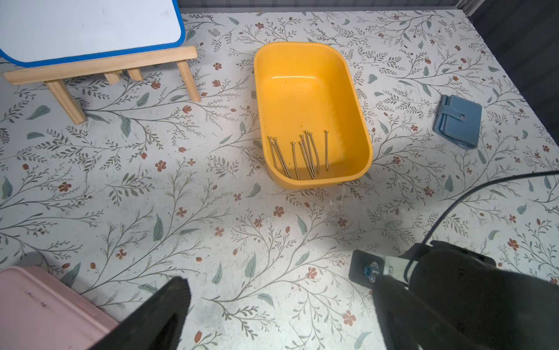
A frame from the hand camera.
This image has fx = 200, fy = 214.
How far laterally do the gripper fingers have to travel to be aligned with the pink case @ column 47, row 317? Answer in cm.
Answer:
Left 24.9 cm
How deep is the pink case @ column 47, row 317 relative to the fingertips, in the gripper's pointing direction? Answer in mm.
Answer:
60 mm
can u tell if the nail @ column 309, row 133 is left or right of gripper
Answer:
Right
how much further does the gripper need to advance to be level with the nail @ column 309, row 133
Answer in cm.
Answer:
29.0 cm
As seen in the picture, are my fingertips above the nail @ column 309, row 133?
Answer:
No
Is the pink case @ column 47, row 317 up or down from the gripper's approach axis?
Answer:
Down
